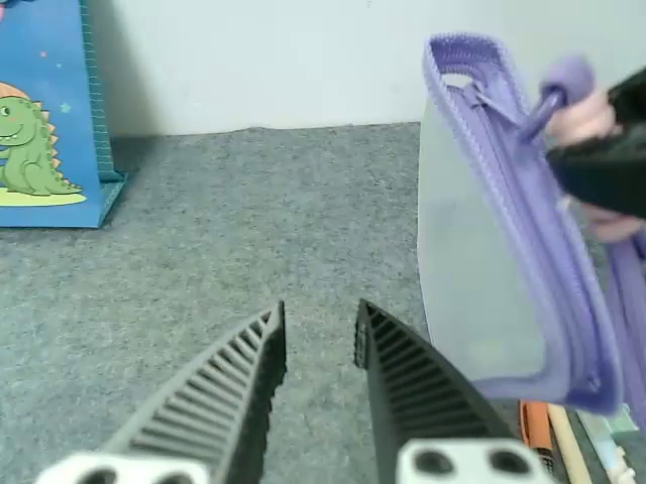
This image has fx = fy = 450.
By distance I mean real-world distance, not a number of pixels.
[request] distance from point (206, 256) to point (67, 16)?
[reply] about 23.1cm
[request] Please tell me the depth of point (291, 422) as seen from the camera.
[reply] about 30.5cm
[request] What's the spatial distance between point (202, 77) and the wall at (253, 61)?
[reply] about 5.8cm
